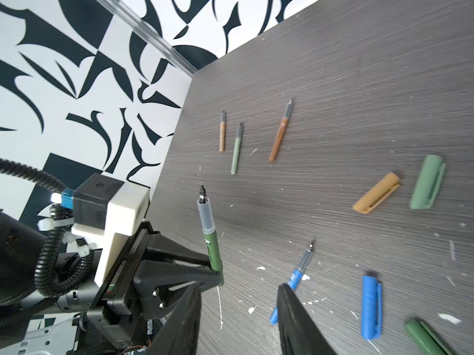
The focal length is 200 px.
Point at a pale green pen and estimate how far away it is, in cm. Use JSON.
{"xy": [239, 131], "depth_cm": 46.4}
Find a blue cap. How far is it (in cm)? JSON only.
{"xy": [371, 309], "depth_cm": 20.9}
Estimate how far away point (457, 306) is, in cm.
17.9
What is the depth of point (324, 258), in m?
0.265
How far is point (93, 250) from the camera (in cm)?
19.8
